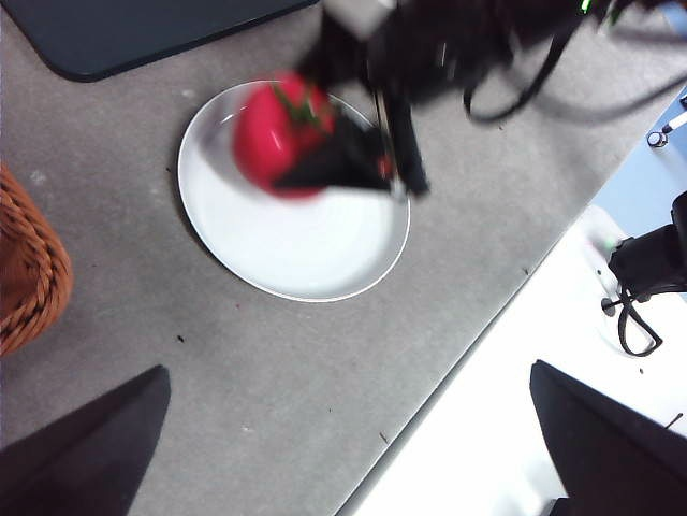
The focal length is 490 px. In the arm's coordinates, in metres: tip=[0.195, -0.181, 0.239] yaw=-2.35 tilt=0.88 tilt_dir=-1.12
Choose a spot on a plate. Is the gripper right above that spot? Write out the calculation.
Plate: at (322, 258)
Spot straight below the gripper: (223, 450)
Error right in the image: about 0.059 m
Error up in the image: about 0.140 m
Image right, in the arm's axes = (cos(yaw), sin(yaw)) = (cos(-2.35), sin(-2.35)) = (-0.703, -0.711)
Image up, in the arm's axes = (-sin(yaw), cos(yaw)) = (0.711, -0.703)
Move = error right * image right + error up * image up = 0.059 * (-0.703, -0.711) + 0.140 * (0.711, -0.703) = (0.058, -0.140) m
New position = tip + move = (0.195, -0.181) + (0.058, -0.140) = (0.253, -0.321) m
Length of the move = sqrt(0.058^2 + (-0.140)^2) = 0.152 m
Lined up (within 0.02 m)? 0.152 >= 0.02, so no
